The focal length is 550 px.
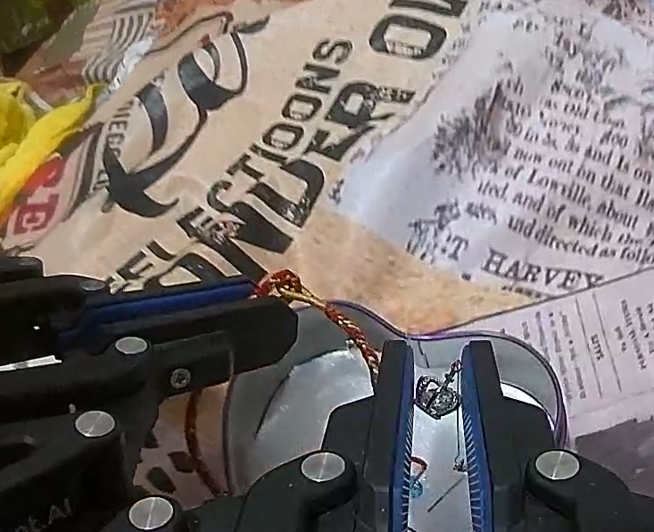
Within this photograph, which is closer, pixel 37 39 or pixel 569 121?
pixel 569 121

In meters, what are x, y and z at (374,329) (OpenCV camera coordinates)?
(0.015, 0.021, 0.180)

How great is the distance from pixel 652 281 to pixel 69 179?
311 mm

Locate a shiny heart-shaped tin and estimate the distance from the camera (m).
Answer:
(542, 374), 0.143 m

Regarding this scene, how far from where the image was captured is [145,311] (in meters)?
0.13

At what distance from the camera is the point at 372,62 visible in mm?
270

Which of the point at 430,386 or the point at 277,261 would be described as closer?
the point at 430,386

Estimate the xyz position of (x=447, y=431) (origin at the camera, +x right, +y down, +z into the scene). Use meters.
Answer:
(0.033, 0.047, 0.148)

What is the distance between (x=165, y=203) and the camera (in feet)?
0.84

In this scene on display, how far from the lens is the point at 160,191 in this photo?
0.26 m

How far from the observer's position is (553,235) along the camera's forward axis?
0.21m

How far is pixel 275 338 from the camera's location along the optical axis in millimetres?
142

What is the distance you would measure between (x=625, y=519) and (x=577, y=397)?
0.362 feet

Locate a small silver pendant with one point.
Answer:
(442, 398)

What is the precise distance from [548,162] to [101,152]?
0.25m

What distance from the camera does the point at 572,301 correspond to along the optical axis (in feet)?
0.61

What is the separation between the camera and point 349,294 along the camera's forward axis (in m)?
0.21

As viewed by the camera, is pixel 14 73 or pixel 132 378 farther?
pixel 14 73
